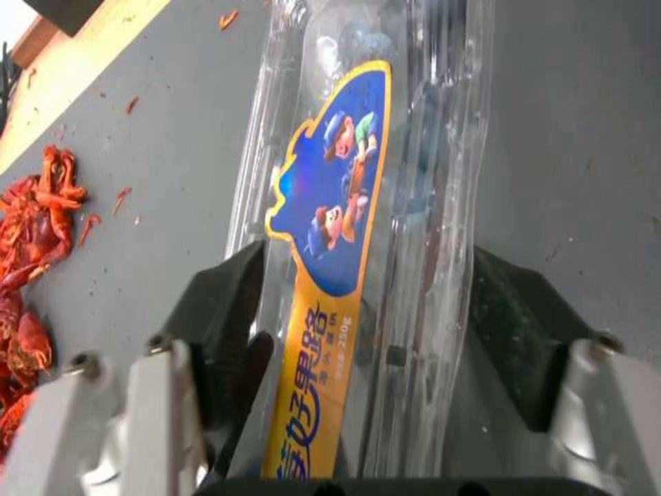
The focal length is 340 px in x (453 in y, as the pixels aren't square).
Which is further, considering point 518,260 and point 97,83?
point 97,83

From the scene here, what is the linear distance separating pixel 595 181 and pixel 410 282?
6.7cm

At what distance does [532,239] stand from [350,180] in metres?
0.07

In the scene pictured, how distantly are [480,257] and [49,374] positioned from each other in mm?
305

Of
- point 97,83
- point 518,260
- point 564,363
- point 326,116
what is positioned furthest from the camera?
point 97,83

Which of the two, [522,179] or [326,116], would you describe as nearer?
[522,179]

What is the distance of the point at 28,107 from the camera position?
0.48 metres

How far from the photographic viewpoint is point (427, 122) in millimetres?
129

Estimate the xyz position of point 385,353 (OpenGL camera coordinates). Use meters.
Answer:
(0.019, -0.028, -0.122)

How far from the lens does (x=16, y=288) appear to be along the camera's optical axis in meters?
0.30

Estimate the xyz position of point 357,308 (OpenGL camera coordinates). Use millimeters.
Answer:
(9, -16, -121)

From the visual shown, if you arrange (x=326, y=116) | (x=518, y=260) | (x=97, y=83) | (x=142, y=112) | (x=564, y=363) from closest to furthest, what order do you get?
(x=564, y=363), (x=518, y=260), (x=326, y=116), (x=142, y=112), (x=97, y=83)

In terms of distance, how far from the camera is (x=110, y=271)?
253 millimetres

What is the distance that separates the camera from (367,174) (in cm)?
13.1

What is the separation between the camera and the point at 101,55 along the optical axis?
0.39 metres

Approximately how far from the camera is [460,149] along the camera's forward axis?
0.431 feet

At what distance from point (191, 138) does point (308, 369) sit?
0.596 ft

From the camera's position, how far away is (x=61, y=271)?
293 millimetres

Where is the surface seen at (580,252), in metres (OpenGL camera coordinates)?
(0.082, -0.001, -0.110)

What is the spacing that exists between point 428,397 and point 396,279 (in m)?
0.03

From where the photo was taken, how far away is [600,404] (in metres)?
0.07

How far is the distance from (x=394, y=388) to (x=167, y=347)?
77 mm

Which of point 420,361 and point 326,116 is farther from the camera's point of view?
point 326,116
